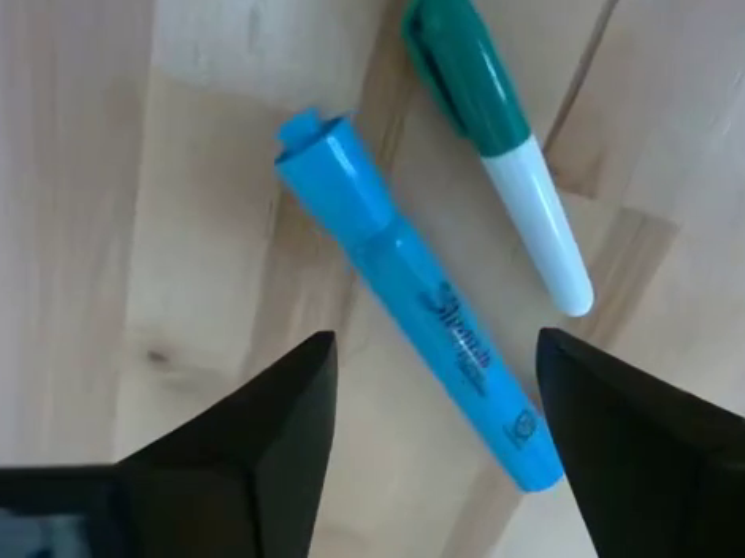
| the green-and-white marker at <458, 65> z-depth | 9.9 centimetres |
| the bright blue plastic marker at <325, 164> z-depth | 9.8 centimetres |
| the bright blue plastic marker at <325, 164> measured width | 1.5 centimetres |
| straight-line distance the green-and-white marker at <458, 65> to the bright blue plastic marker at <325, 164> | 3.2 centimetres |
